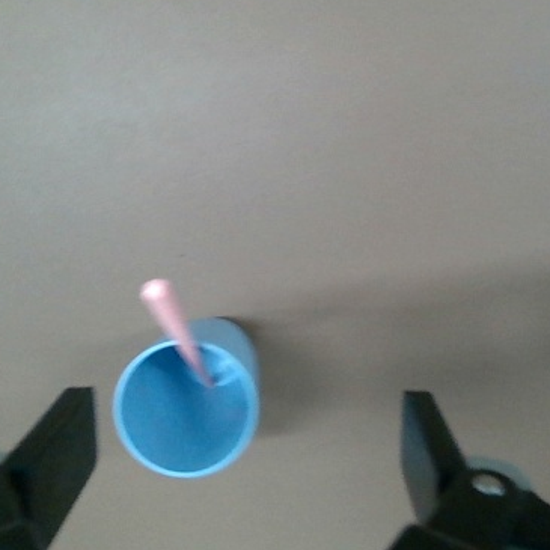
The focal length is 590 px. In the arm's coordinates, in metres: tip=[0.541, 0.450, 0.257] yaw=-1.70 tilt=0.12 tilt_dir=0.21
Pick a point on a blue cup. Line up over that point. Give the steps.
Blue cup: at (184, 428)
Where the gripper would land: (290, 279)
Offset right in the image ~ -0.067 m
Offset up in the image ~ -0.087 m
Image right, in the arm's axes = (cos(yaw), sin(yaw)) = (cos(-1.70), sin(-1.70)) = (-0.129, -0.992)
Image up, in the arm's axes = (-sin(yaw), cos(yaw)) = (0.992, -0.129)
Move = offset right * image right + offset up * image up = -0.067 * (-0.129, -0.992) + (-0.087) * (0.992, -0.129) = (-0.078, 0.078) m
Target = tip + move = (0.541, 0.450) + (-0.078, 0.078) = (0.463, 0.528) m
Length of the move = sqrt((-0.078)**2 + 0.078**2) = 0.110 m
Lined up to begin with (within 0.02 m)? 0.110 >= 0.02, so no
